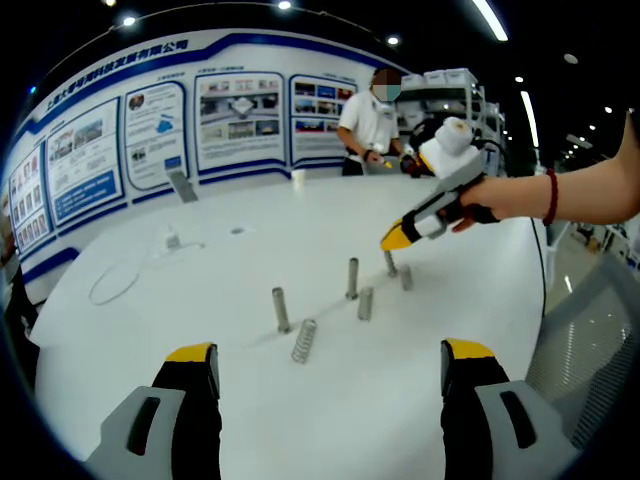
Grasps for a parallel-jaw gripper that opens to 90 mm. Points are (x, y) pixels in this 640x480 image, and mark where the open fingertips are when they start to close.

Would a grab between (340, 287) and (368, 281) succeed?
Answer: Yes

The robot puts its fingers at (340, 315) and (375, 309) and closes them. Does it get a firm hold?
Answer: No

